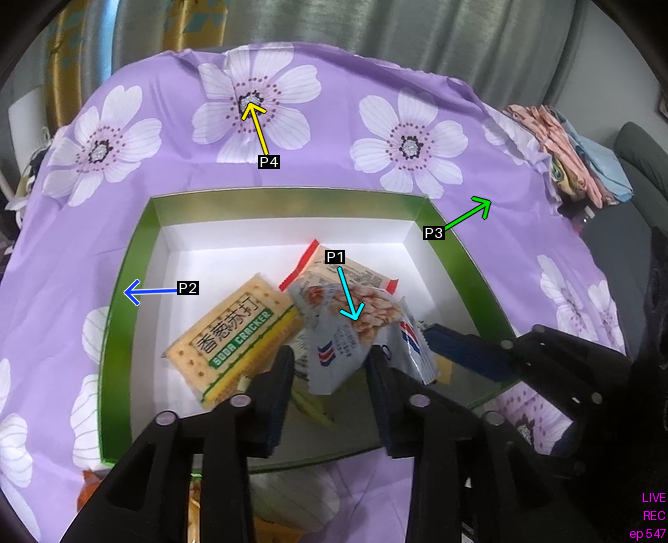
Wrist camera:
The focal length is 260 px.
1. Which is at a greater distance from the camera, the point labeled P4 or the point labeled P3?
The point labeled P3
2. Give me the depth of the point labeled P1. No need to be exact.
4 inches
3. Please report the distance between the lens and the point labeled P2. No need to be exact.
5 inches
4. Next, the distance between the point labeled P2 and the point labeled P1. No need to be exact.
6 inches
